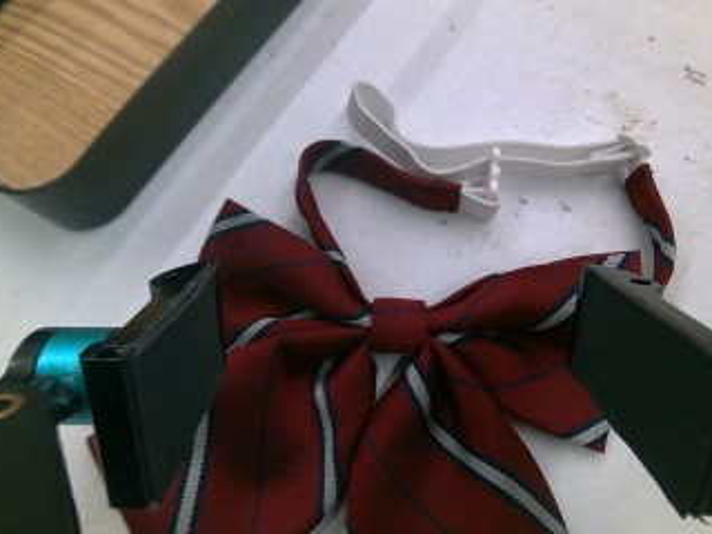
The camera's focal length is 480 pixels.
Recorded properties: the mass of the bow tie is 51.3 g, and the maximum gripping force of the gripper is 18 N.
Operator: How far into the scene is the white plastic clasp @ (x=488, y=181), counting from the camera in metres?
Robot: 0.151
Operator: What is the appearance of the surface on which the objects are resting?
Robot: A white, slightly marked surface.
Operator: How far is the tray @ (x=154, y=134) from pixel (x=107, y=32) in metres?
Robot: 0.058
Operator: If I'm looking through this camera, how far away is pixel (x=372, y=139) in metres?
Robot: 0.161
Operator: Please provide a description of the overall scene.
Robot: A dark red bow tie with grey and navy stripes lies on a white surface, with its white elastic strap spread out behind it. The dark jaws of a gripper extend into the view on both sides, and a teal cylindrical part is visible at the left. In the upper left corner is part of a black-edged object with a wood-grain interior.
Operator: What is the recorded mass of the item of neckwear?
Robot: 51.3 g
